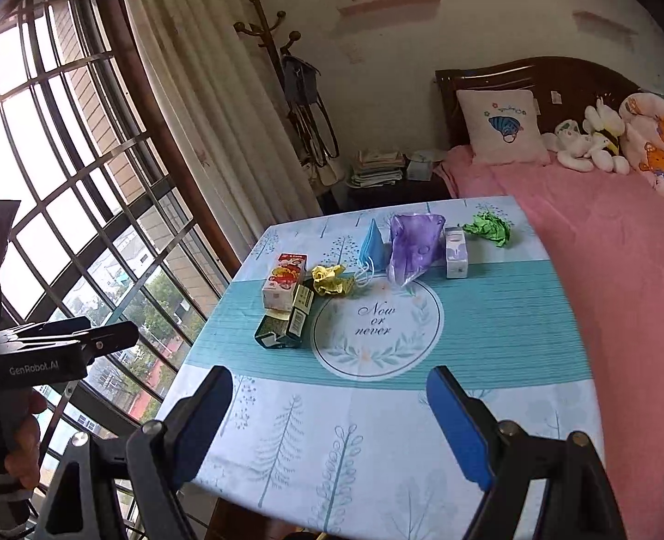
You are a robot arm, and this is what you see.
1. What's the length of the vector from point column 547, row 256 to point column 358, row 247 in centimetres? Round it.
Looks like 37 cm.
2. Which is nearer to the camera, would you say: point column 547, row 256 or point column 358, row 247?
Point column 547, row 256 sits closer.
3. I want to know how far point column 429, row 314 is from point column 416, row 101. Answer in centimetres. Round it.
~129 cm
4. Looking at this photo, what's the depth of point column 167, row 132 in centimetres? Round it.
Looks like 75 cm.
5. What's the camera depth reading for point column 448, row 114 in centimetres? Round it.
The camera is 116 cm from point column 448, row 114.
